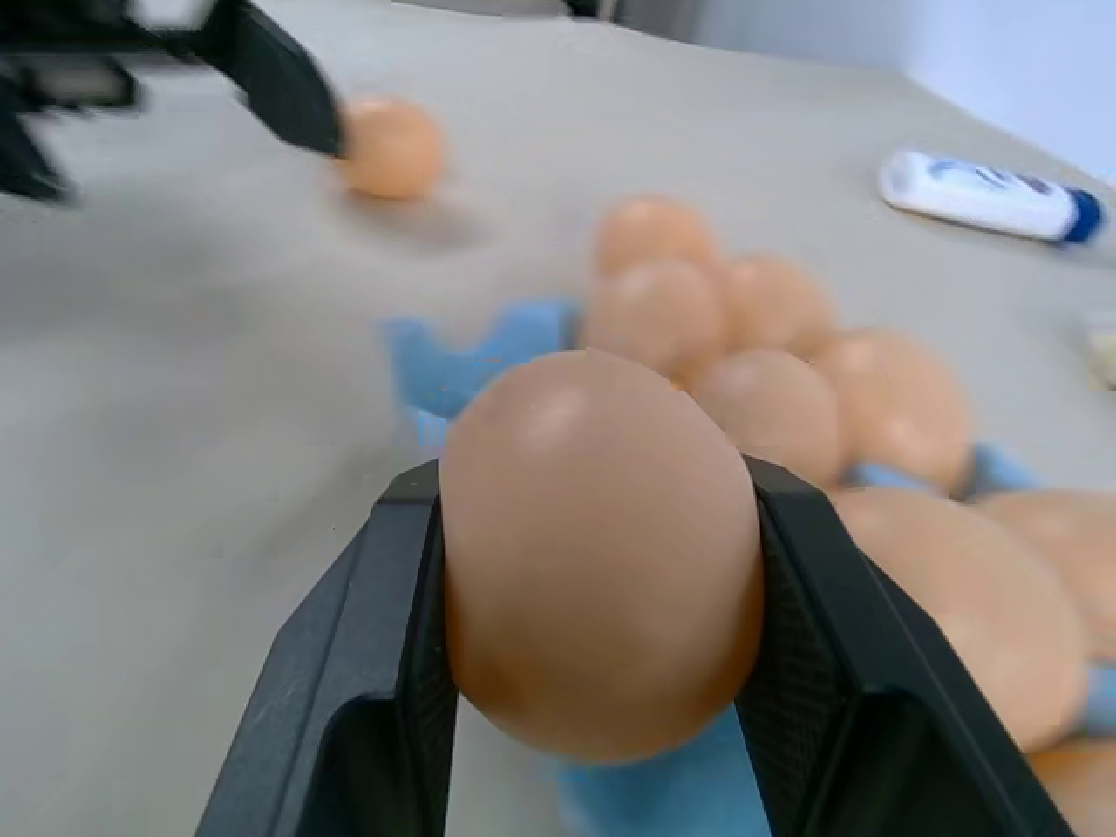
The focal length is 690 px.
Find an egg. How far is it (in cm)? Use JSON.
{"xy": [602, 518], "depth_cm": 6.6}
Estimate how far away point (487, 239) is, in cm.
29.3
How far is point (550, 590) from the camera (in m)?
0.066
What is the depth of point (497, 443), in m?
0.073
